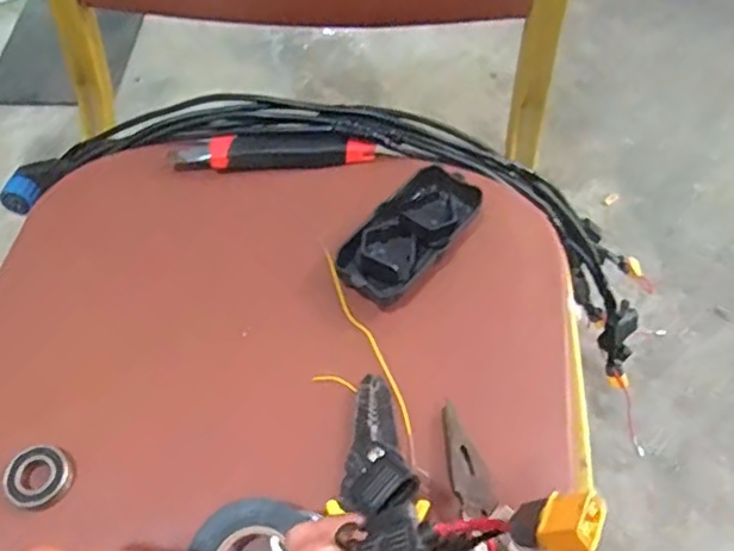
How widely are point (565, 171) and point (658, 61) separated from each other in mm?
305

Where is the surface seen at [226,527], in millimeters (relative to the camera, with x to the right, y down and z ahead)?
(-69, 125, 331)

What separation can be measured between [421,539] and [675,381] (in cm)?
77.0

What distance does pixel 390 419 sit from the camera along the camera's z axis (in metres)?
0.39

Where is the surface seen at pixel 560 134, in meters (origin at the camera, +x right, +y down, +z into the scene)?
(0.306, -0.224, 1.096)

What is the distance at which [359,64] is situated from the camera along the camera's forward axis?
1178 millimetres

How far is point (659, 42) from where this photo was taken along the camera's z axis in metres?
1.21

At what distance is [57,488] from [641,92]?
3.544ft

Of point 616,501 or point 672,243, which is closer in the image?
point 616,501

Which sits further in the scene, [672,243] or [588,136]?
[588,136]

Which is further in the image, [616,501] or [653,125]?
[653,125]

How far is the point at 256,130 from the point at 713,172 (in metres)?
0.82

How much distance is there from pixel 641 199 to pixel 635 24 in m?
0.41

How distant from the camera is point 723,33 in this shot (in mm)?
1218

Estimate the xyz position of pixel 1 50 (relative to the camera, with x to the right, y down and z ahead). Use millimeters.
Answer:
(-672, -414, 1206)

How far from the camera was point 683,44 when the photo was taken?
1209 millimetres

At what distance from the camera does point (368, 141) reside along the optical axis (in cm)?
50.3

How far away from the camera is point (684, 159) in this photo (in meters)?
1.07

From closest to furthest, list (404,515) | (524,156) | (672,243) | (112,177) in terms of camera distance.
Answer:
(404,515), (112,177), (524,156), (672,243)

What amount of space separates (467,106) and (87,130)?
0.70 meters

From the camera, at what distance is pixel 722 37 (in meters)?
1.21

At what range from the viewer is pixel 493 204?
0.47 m

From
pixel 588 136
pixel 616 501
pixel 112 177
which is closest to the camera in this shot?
pixel 112 177
